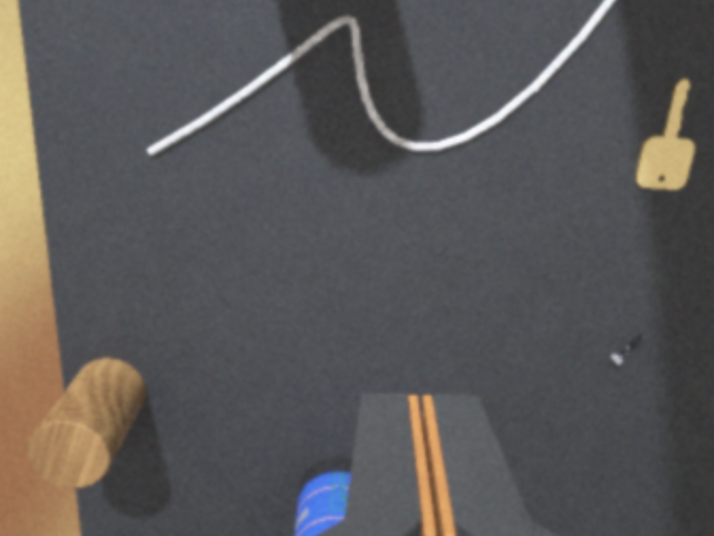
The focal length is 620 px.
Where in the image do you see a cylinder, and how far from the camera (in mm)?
[88,424], 322 mm

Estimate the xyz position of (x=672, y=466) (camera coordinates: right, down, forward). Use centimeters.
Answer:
(20.5, 12.8, 41.1)

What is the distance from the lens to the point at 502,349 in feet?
1.235

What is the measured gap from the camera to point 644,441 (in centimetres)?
40.3

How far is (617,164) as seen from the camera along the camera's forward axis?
0.334 meters

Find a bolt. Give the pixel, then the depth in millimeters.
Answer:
(625,349), 372 millimeters

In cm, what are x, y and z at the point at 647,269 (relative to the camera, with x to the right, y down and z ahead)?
(16.6, 0.0, 35.7)

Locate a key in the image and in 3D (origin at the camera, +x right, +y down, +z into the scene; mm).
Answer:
(666, 149), at (164, -63, 328)

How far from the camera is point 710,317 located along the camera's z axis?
0.370 meters

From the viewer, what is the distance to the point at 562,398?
39.0cm

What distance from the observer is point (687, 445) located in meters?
0.404

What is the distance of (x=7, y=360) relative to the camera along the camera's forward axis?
1.295m

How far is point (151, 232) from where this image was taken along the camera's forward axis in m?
0.346
